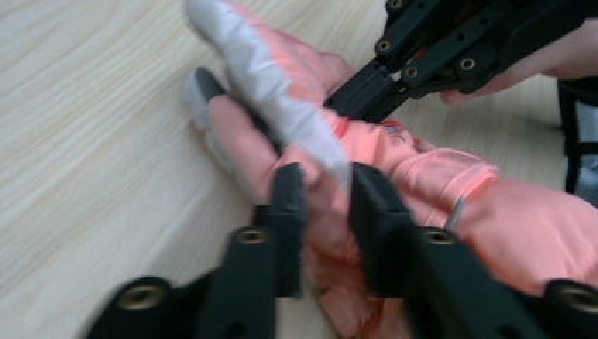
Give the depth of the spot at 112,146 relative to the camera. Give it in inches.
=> Around 6.8 in
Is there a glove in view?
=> Yes
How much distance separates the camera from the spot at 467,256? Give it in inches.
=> Around 2.5 in
